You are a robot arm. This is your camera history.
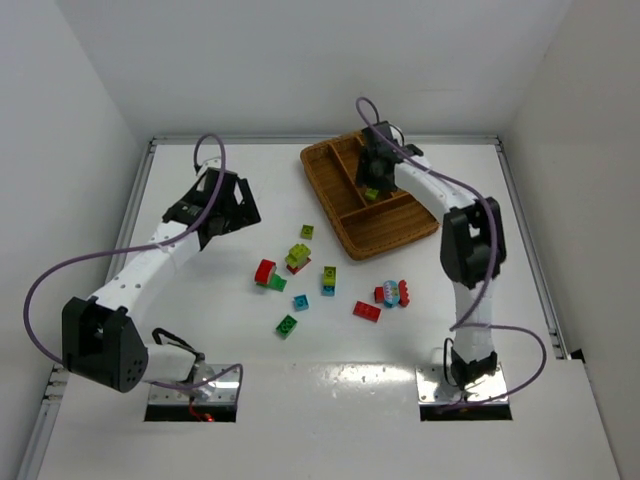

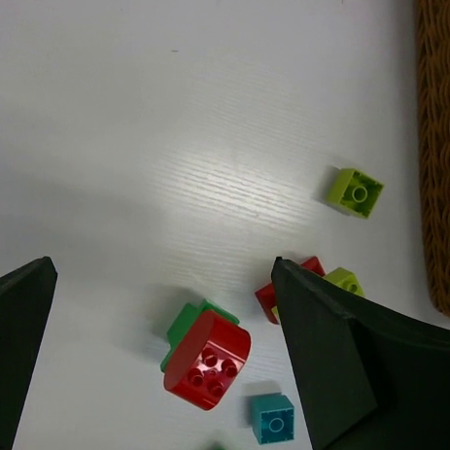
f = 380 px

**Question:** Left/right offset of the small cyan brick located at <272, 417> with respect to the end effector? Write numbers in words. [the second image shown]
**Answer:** Right by nine centimetres

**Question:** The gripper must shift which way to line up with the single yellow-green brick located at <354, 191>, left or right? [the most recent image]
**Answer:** Right

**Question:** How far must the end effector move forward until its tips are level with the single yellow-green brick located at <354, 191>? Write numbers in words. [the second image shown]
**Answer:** Thirteen centimetres

